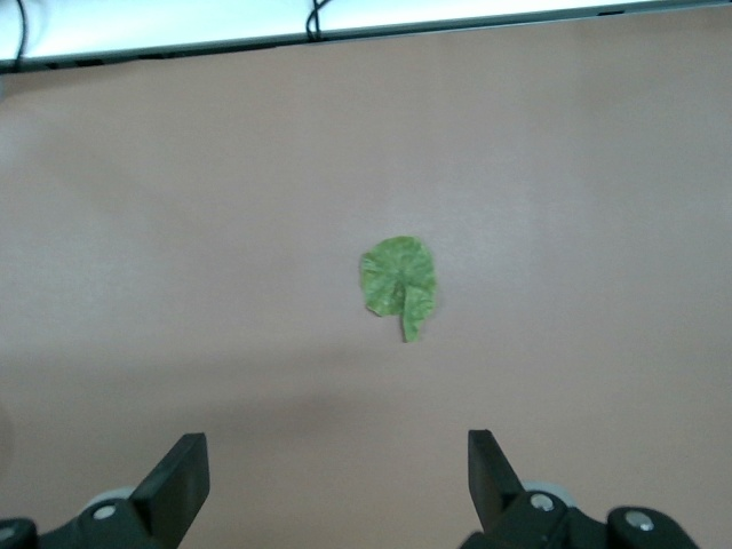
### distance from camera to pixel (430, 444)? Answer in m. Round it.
The depth is 0.61 m.

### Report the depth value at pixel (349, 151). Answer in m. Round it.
About 0.62 m.

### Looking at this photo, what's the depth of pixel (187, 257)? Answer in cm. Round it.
Maybe 63 cm.

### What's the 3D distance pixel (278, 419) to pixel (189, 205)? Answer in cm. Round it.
About 33 cm apart.

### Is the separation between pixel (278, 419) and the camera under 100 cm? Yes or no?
yes

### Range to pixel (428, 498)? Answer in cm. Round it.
Roughly 61 cm from the viewpoint.

